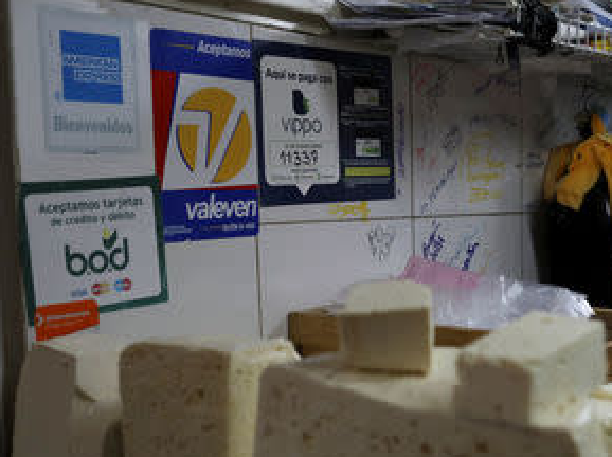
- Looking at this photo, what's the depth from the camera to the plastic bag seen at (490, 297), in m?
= 1.68
